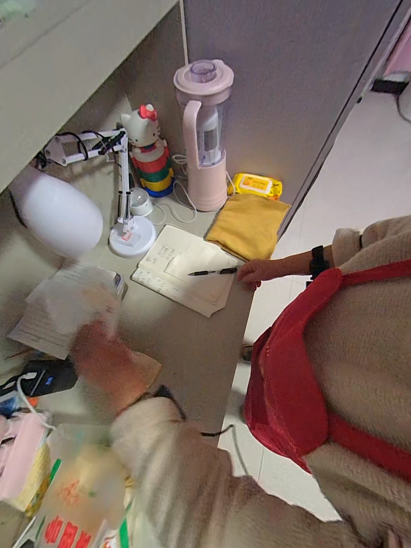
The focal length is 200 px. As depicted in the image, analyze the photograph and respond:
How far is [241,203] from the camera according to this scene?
2.120 feet

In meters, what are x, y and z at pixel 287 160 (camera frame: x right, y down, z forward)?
(0.260, -0.367, 0.636)

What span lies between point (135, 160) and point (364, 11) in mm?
560

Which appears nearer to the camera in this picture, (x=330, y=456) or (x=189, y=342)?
(x=330, y=456)

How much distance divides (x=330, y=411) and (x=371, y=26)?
1.933 feet

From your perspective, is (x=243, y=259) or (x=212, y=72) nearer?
(x=212, y=72)

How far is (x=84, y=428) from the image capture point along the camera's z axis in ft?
1.372

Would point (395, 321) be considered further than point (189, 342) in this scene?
No

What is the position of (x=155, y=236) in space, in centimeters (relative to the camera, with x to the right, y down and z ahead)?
(-16.5, -12.8, 65.5)

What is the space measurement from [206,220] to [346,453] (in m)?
0.610

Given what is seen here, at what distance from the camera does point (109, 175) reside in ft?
1.883

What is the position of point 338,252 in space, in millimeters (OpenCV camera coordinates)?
(265, -47, 412)

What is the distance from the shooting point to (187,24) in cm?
39.0

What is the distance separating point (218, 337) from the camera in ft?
1.901

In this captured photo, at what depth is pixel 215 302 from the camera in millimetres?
559

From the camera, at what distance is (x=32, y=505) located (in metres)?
0.429

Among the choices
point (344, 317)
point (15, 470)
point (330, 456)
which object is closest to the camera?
point (330, 456)

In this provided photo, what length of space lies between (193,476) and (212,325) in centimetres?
35.1

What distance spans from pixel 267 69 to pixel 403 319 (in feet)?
1.499

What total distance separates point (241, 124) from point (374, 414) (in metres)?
0.588

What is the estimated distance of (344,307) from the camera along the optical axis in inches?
9.11

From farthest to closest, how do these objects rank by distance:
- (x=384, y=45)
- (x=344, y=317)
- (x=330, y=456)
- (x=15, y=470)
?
(x=15, y=470) > (x=384, y=45) > (x=344, y=317) > (x=330, y=456)

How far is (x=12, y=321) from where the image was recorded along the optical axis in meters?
0.424
